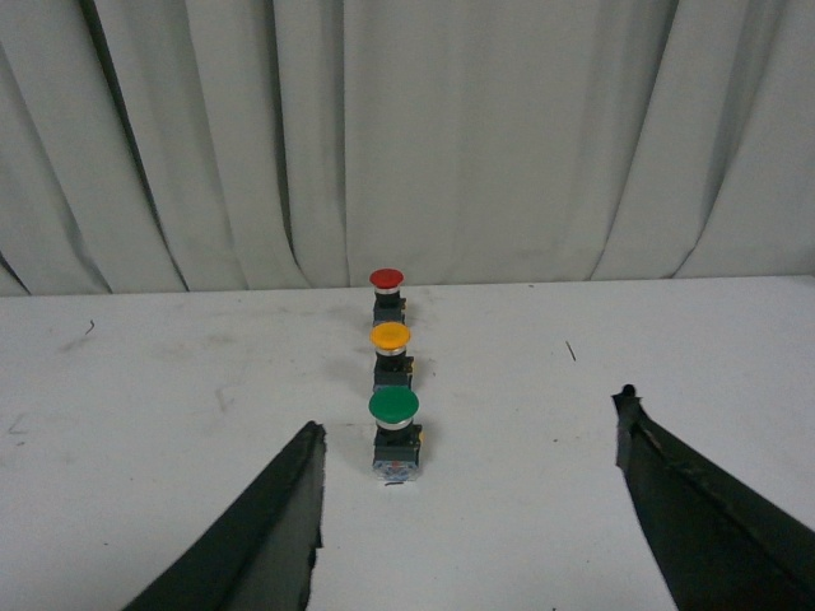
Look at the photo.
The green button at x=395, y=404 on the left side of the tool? Yes
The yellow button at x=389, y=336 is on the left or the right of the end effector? Left
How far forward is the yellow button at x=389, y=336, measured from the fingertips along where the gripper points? Approximately 31.0 centimeters
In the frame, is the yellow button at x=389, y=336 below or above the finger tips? Above
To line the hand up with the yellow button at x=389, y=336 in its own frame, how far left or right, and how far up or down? Left 2.6 centimeters; down 18.0 centimeters
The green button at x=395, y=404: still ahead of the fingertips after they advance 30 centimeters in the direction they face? No
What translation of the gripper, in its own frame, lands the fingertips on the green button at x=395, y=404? Left 1.8 centimeters; down 18.4 centimeters; forward 22.2 centimeters
